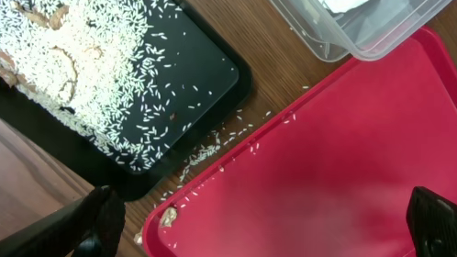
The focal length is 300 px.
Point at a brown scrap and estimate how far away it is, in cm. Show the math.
Position in the image: (61, 10)
Opposite edges: (52, 29), (64, 6)
Size in pixels = sqrt((64 - 52)**2 + (29 - 6)**2) = 26 px
Real size ~ 2.5 cm
Depth = focal length * real size / size in pixels = 300 * 2.5 / 26 = 28.8 cm
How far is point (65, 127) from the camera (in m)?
0.30
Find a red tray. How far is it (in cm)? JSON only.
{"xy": [300, 198], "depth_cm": 36.7}
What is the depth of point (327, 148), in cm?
35.8
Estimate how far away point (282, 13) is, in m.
0.31
